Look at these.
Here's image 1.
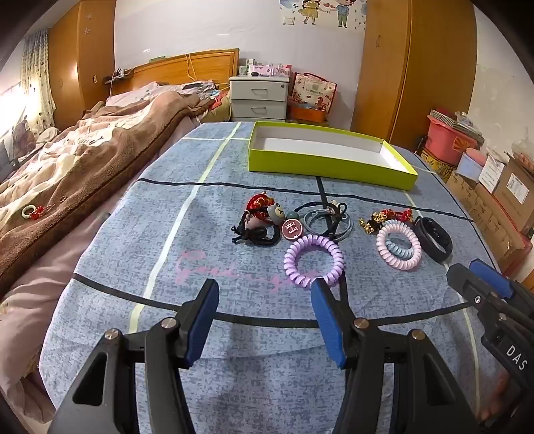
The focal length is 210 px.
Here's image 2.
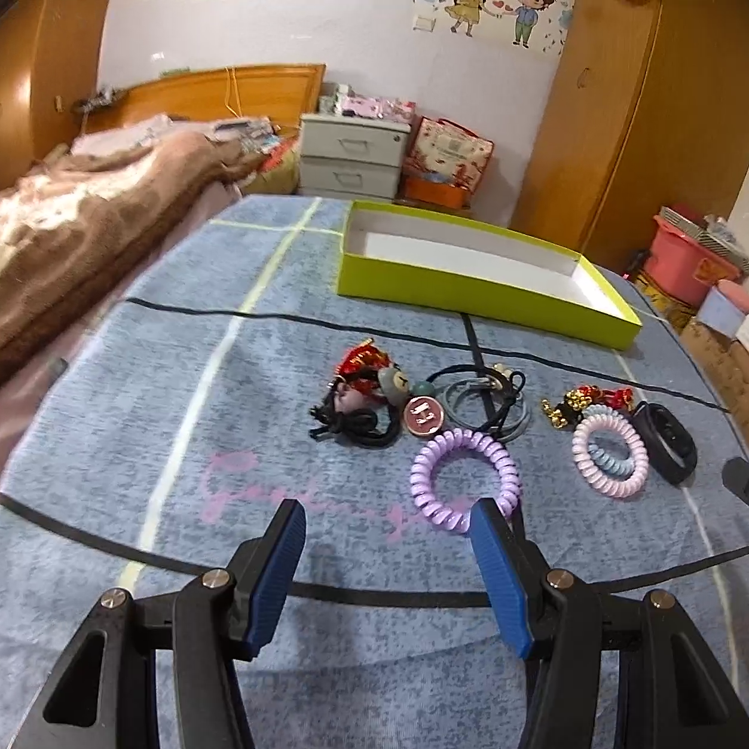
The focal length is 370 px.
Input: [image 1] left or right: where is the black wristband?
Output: Right
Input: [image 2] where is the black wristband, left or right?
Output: Right
